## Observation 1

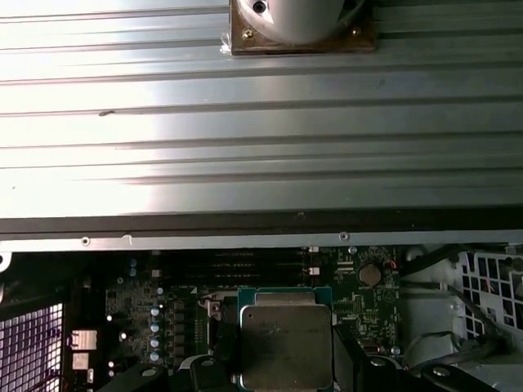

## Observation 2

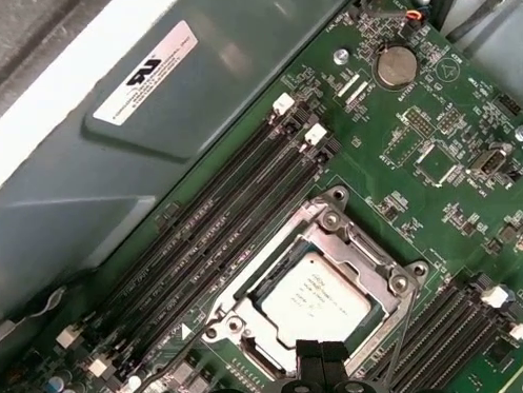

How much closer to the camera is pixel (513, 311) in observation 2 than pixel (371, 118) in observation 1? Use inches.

6.3 inches

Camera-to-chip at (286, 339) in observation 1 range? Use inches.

5.5 inches

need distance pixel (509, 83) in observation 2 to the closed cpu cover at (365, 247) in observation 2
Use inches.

4.7 inches

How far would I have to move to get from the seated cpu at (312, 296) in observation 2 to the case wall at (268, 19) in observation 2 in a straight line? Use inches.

5.0 inches

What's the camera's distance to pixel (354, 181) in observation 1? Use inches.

13.5 inches

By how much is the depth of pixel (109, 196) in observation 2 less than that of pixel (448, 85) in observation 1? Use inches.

7.8 inches

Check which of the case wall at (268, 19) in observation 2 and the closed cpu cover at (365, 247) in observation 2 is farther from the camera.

the closed cpu cover

